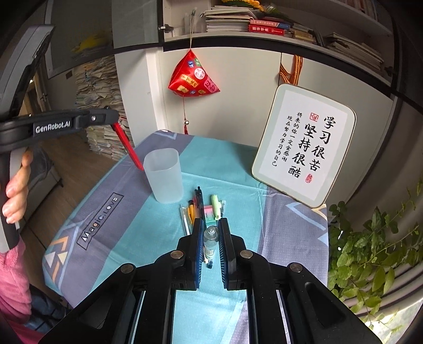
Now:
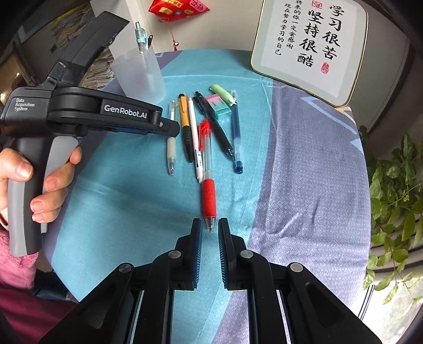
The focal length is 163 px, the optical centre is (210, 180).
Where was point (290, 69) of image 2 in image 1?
[281, 178]
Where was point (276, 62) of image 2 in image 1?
[271, 171]
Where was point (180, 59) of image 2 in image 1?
[192, 149]
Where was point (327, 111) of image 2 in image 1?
[304, 214]
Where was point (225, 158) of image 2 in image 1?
hidden
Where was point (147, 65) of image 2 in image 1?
[175, 175]
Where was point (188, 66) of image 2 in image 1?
[199, 161]
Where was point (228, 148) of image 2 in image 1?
hidden
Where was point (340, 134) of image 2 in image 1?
[311, 232]
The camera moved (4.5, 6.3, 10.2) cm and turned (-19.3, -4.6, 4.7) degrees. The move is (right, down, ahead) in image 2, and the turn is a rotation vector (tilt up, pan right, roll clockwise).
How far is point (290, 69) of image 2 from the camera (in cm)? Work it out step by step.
In image 1: (281, 178)
Lens distortion: too large to triangulate
Depth by eye ≈ 20.9 cm
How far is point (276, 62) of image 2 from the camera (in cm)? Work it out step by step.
In image 1: (271, 171)
Lens distortion: too large to triangulate
Depth by eye ≈ 21.7 cm
